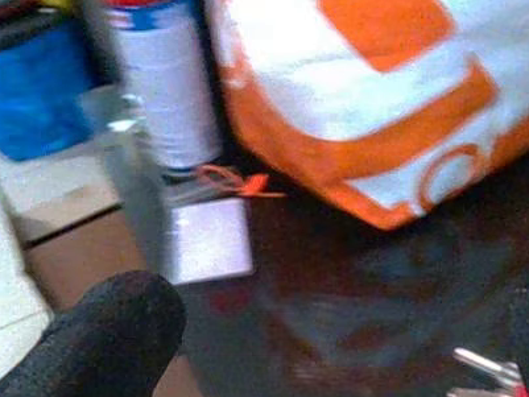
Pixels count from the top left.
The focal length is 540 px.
[request] How much is the width of the small white card?
[A] 4.1 in
[B] 2.2 in
[reply] [B] 2.2 in
